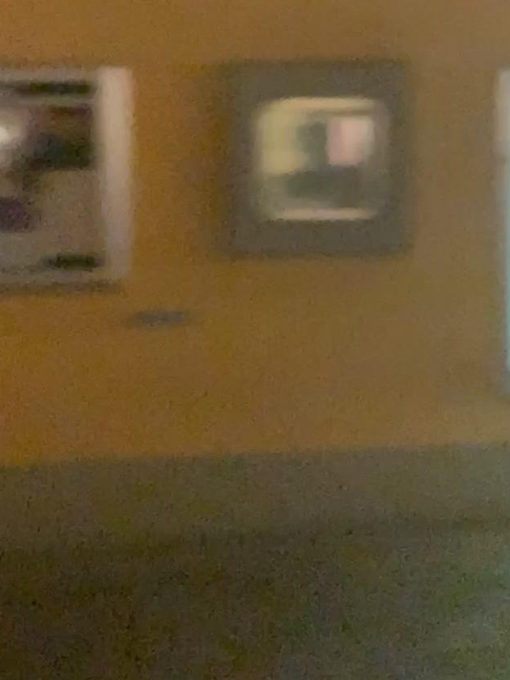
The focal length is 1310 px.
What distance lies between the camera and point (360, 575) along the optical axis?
14.9ft

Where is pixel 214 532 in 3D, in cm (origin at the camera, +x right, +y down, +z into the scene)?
(-15, 71, 494)

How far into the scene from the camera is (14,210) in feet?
15.5

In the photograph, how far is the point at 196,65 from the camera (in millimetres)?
4745

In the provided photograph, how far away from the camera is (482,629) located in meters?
4.06

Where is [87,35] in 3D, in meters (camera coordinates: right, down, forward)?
(-0.60, -1.10, 4.67)

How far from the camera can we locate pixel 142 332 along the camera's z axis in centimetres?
487

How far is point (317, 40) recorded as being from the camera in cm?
478

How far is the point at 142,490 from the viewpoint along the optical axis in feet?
16.3

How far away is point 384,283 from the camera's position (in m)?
4.96

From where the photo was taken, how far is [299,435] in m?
5.03
